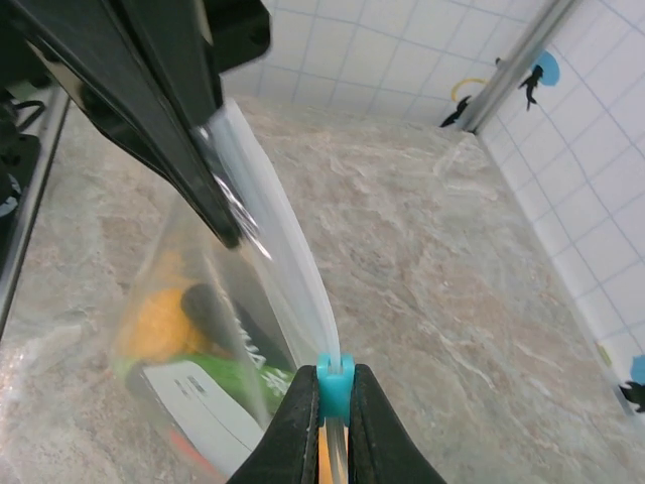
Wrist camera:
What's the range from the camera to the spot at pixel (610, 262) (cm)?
~58.5 cm

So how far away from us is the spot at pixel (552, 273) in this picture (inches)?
~24.9 in

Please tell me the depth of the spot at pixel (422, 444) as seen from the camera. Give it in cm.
~40.6 cm

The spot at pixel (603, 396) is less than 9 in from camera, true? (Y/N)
N

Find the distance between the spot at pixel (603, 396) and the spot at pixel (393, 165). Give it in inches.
~17.5 in

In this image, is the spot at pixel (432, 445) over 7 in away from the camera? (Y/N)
Y

